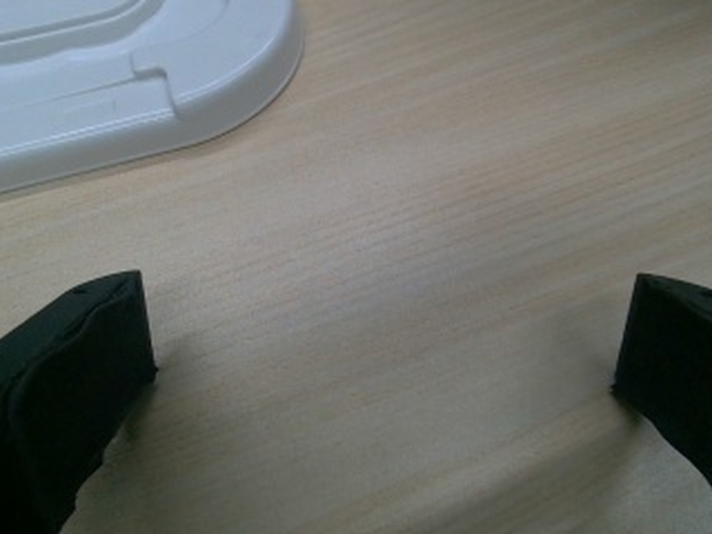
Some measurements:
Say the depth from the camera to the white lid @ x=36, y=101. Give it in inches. 4.7
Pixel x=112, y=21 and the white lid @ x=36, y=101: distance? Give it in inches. 1.2
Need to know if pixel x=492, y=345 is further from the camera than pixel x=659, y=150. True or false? False
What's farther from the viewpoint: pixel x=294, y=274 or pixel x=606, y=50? pixel x=606, y=50
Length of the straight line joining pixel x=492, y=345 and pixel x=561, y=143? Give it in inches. 2.4
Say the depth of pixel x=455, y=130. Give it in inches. 5.1
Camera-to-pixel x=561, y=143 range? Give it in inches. 5.1
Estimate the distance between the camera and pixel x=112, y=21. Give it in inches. 5.1
